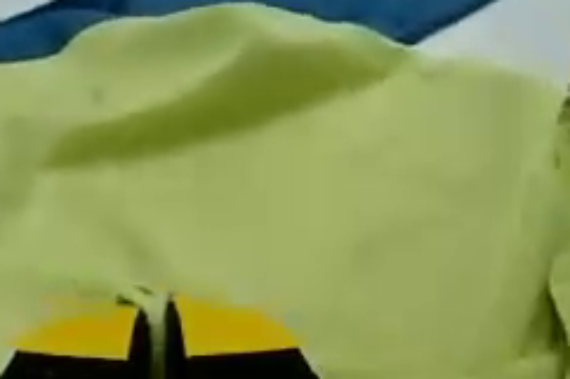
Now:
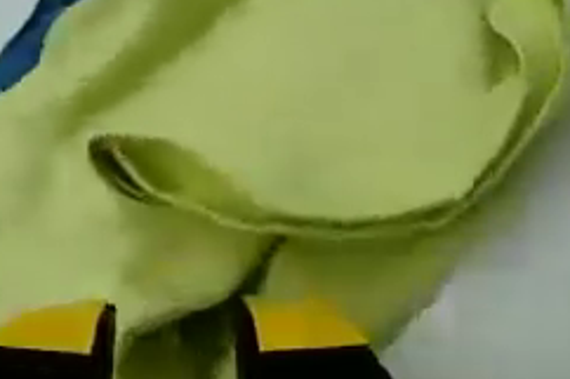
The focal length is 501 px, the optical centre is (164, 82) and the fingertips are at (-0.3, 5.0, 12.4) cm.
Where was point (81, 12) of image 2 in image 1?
[132, 31]
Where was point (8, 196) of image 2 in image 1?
out of view
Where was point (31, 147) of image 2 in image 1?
[15, 144]
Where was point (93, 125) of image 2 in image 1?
[95, 164]
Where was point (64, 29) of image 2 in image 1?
[104, 37]
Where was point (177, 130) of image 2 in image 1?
[180, 217]
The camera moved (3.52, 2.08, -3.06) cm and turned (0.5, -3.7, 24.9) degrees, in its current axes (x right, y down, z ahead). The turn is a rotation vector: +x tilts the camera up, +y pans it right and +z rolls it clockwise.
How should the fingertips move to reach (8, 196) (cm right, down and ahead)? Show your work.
Same point in image 1: out of view, so can't triangulate
Depth ≈ 24.5 cm
Right of the camera ≈ -8.0 cm
Down from the camera ≈ 5.9 cm
From the fingertips = (right, down, depth) - fingertips = (-8.0, 5.9, 24.5) - (-0.3, 5.0, 12.4) = (-7.7, 0.9, 12.1) cm
Between the fingers? no
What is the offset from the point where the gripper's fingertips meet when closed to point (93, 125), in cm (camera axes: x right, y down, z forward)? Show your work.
Same point in image 1: (95, 164)
Lens distortion: small
With the camera's turn undone = (95, 164) rotated by (-0.5, 3.7, -24.9) degrees = (168, 182)
Parallax in x = 168 - 93 = 75 px
Pixels from centre = 168 - 164 = 4 px
Depth = (focal length · move right - pixels from centre · move ahead) / parallax = (501 · 3.52 - 4 · (-3.06)) / 75 = (1763.52 - (-12.24)) / 75 = 1775.76 / 75 = 23.7 cm
Right of the camera = (x - centre x) · depth / focal length = (93 - 164) · 23.7 / 501 = -3.4 cm
Down from the camera = (y - centre y) · depth / focal length = (125 - 82) · 23.7 / 501 = 2.0 cm
From the fingertips = (right, down, depth) - fingertips = (-3.4, 2.0, 23.7) - (-0.3, 5.0, 12.4) = (-3.1, -3.0, 11.3) cm
Between the fingers? no
